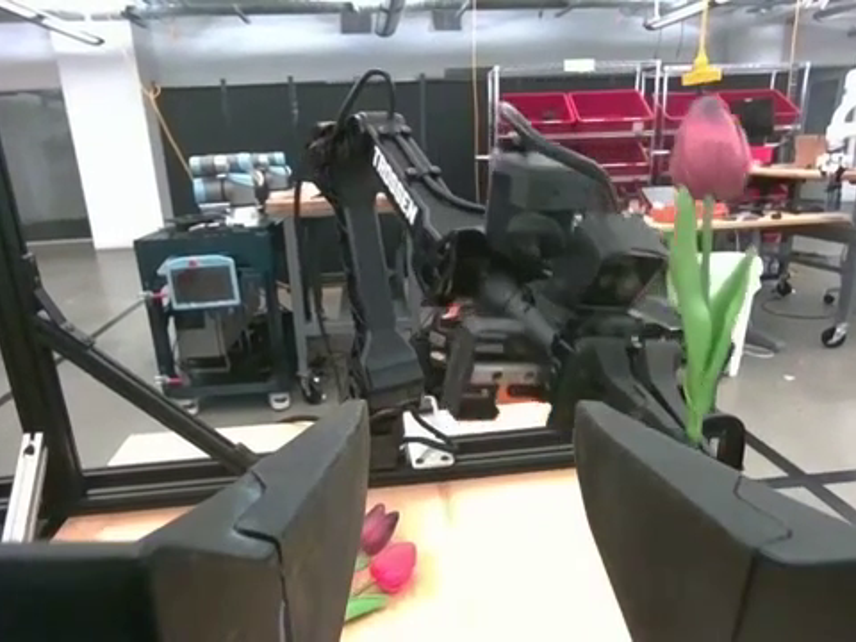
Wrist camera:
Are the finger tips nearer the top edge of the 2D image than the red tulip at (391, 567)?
Yes.
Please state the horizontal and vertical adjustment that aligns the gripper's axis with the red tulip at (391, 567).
It's 3.7 cm to the left and 32.6 cm down in the gripper's frame.
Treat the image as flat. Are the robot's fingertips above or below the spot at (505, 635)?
In the image, the robot's fingertips are above the spot at (505, 635).
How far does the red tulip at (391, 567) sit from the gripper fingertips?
Estimated at 44.7 cm.
